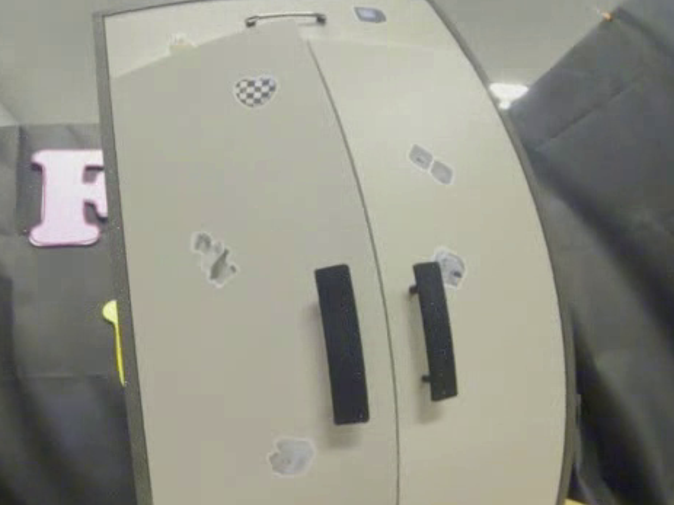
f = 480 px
Input: closer one? the spot at <112, 390> / the spot at <197, 494>
Tell me briefly.
Output: The nearer one is the spot at <197, 494>.
Input: From the camera, how far is the spot at <187, 419>? Tell me briefly.
Output: Its depth is about 17.0 inches.
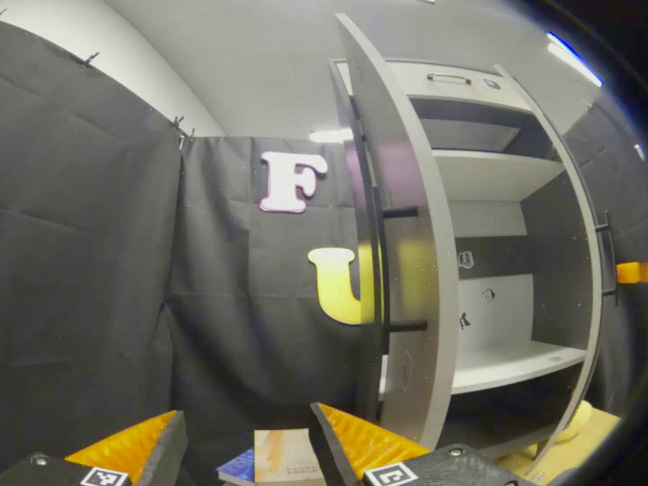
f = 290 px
Input: From the camera, how far is the spot at <23, 353>? Tell me briefly.
Output: Its depth is about 11.2 inches.
